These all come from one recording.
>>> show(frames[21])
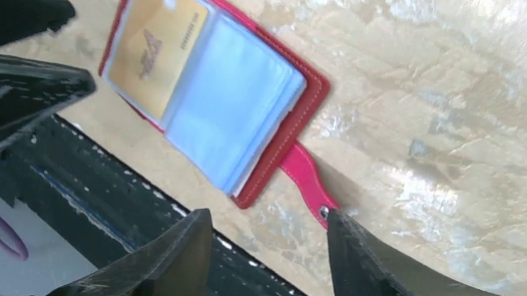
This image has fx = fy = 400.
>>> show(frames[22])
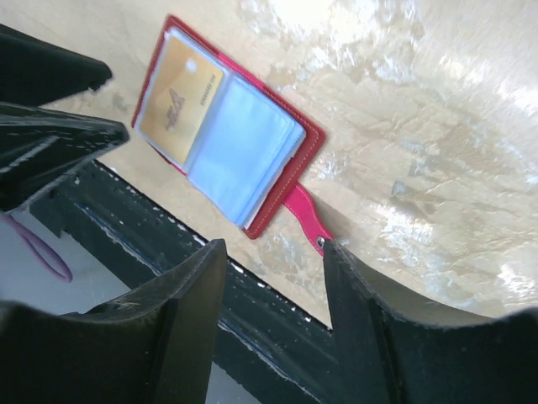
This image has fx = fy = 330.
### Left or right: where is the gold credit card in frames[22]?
left

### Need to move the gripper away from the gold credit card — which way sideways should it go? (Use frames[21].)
right

